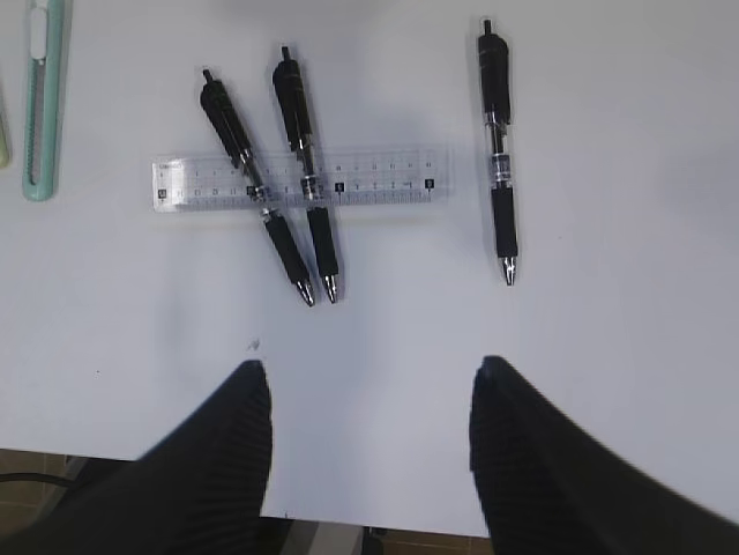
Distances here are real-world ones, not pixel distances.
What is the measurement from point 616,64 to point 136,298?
304 millimetres

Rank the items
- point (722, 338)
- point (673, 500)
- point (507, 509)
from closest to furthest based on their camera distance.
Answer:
1. point (673, 500)
2. point (507, 509)
3. point (722, 338)

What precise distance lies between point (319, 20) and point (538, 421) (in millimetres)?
292

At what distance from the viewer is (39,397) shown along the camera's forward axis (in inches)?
13.32

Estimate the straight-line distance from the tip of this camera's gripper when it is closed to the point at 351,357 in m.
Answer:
0.209

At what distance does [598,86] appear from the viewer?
1.041ft

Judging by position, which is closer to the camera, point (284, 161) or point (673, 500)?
point (673, 500)

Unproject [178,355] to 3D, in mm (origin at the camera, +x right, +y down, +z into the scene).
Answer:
(-113, 58, 333)

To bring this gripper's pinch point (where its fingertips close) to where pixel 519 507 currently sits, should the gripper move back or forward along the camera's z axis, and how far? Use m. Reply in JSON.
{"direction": "back", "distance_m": 0.031}

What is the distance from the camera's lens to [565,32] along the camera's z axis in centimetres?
31.8

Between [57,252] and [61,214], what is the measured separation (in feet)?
0.074

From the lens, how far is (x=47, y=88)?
12.96 inches

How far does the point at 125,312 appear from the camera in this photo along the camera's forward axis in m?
0.335

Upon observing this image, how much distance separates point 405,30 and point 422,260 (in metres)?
0.131

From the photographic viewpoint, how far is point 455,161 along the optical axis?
1.058 feet

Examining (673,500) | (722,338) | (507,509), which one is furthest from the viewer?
(722,338)

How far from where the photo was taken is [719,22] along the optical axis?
0.313 m

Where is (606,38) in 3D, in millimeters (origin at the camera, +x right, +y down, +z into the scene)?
(130, -120, 317)

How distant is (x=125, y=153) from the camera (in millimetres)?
334

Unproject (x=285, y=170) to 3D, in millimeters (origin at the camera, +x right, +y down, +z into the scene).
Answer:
(-49, -49, 323)

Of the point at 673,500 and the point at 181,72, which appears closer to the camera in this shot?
the point at 673,500

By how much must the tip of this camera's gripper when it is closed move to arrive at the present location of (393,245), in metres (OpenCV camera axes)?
(0.013, -0.031, 0.204)

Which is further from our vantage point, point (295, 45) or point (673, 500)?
point (295, 45)

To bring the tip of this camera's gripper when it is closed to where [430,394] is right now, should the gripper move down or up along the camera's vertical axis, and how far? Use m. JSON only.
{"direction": "down", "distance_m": 0.054}

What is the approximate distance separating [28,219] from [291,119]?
16.8 centimetres

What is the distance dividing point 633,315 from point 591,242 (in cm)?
4.6

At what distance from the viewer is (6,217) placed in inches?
13.34
